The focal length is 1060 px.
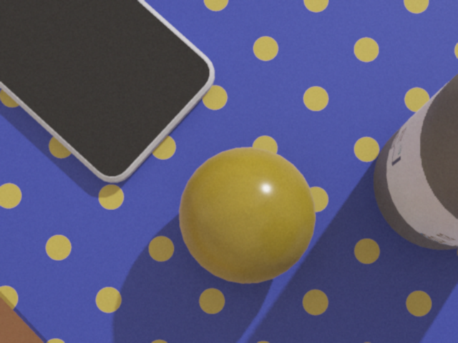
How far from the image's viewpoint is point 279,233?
415 mm

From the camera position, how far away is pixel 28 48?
46.9 centimetres

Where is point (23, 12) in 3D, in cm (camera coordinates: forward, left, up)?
(47.1, 9.1, 7.1)

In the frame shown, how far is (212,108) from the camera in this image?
18.67 inches

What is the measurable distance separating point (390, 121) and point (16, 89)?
0.548 feet

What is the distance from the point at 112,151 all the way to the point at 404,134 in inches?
5.29

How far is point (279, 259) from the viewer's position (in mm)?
421

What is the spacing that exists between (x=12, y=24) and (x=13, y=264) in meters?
0.106

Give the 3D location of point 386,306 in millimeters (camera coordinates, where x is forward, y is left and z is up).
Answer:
(464, -69, -59)

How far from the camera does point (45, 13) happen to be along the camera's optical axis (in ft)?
1.544

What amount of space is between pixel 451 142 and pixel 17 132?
0.727 feet

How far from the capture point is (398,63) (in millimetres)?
477

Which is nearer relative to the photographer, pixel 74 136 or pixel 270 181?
pixel 270 181

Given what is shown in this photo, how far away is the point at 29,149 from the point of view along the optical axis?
0.472 metres

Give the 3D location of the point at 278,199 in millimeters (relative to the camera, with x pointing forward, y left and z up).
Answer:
(416, -20, -11)

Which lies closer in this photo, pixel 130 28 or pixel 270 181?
pixel 270 181

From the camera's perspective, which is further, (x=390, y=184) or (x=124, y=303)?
(x=124, y=303)

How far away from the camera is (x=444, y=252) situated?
1.532ft

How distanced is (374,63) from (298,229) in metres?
0.098

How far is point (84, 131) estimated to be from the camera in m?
0.465

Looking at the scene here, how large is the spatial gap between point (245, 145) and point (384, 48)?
0.252 ft
